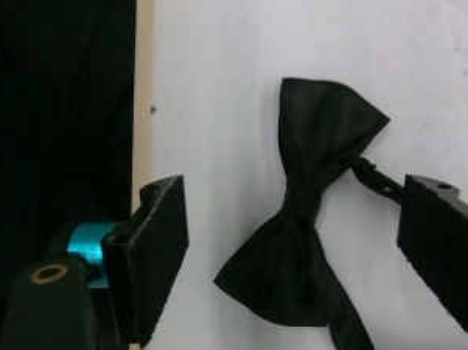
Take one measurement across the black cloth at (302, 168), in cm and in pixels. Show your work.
Physical span ≈ 10.0 cm
Edge pixels: (296, 326), (306, 82)
Span in pixels = √((306 - 296)² + (326 - 82)²) = 244 px
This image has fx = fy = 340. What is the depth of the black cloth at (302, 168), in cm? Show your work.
Depth = focal length × physical span / span in pixels = 340 × 10.0 / 244 = 13.9 cm
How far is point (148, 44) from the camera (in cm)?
16.6
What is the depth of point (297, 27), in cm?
15.9
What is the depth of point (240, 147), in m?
0.154
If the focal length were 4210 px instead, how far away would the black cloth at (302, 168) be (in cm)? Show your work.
Depth = focal length × physical span / span in pixels = 4210 × 10.0 / 244 = 172.5 cm
